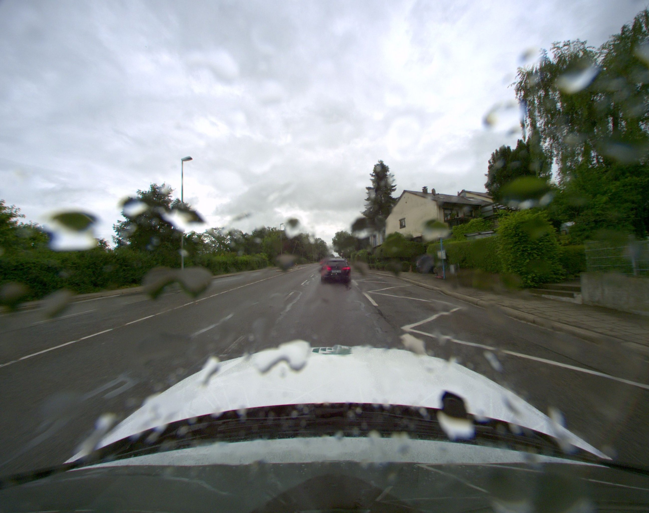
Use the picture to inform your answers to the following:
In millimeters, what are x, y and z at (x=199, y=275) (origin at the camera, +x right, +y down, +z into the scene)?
(-13176, 2023, 24689)

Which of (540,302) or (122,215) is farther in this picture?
(122,215)

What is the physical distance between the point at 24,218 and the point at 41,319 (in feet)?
31.8

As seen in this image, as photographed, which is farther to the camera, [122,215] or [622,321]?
[122,215]

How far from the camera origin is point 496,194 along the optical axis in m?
22.1

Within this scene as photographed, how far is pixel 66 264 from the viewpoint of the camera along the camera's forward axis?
509 inches

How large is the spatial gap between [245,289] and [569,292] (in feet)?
39.6

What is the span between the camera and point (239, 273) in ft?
101

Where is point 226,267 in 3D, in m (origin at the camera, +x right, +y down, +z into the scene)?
(-13.27, 1.55, 31.54)

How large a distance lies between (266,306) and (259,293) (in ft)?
10.5

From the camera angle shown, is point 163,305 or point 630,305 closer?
point 630,305

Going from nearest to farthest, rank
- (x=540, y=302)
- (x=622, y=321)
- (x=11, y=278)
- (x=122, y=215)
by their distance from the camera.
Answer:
(x=622, y=321) → (x=540, y=302) → (x=11, y=278) → (x=122, y=215)

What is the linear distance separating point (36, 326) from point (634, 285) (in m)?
14.1

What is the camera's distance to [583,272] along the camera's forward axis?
20.7 feet

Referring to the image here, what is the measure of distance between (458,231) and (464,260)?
10063mm

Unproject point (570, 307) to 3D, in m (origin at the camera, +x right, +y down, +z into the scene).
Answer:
(5.99, 1.28, 6.04)

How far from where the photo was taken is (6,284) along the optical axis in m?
10.8

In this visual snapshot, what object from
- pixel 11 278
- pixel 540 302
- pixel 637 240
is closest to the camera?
pixel 637 240

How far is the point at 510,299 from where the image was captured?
7.17m

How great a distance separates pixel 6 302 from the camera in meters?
10.8

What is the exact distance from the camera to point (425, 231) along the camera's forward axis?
25.0 m

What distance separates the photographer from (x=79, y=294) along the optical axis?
43.0 ft

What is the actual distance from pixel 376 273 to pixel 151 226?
1882 centimetres
